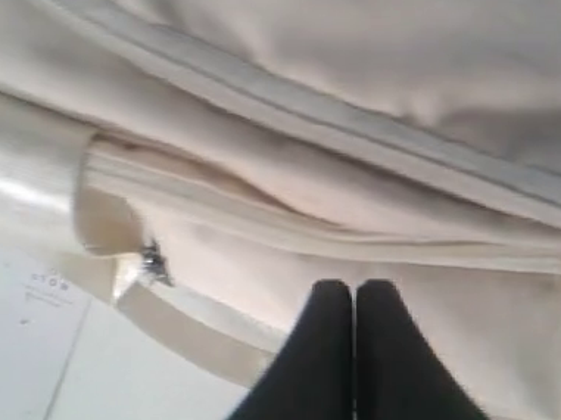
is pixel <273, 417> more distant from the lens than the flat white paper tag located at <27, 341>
nope
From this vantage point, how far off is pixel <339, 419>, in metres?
0.082 m
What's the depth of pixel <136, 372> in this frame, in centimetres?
38.7 cm
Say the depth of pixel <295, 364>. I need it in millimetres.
91 mm
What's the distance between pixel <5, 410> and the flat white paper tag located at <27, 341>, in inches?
1.4 in
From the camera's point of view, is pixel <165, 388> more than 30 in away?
nope
